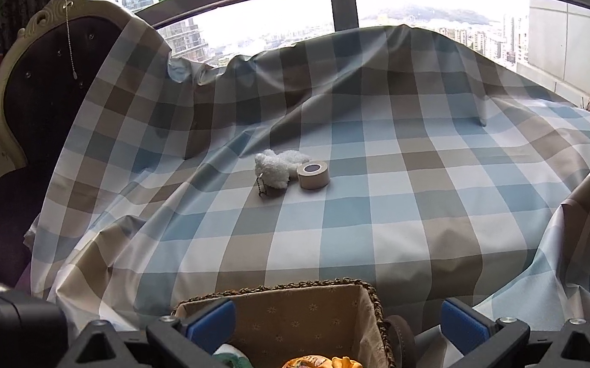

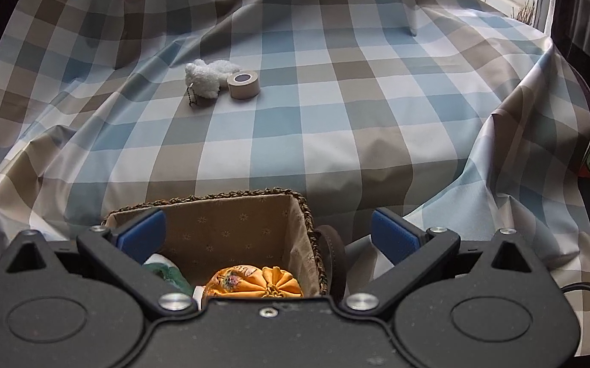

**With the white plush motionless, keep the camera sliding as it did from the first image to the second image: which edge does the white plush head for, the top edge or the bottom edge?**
The top edge

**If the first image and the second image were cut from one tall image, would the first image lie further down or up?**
Up

